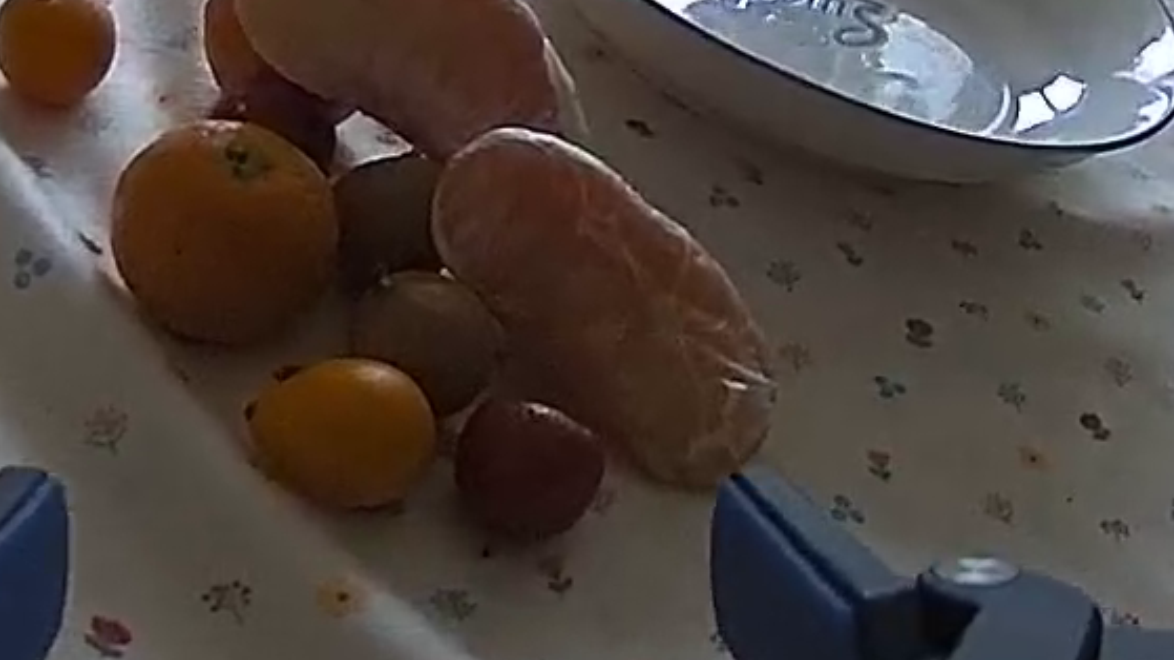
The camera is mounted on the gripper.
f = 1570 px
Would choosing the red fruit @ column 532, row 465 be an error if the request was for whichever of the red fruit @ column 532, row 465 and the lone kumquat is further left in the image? yes
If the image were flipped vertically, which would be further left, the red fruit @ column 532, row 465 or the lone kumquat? the lone kumquat
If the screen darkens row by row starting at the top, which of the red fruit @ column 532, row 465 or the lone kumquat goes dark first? the lone kumquat
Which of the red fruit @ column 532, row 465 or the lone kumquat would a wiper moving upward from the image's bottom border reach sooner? the red fruit
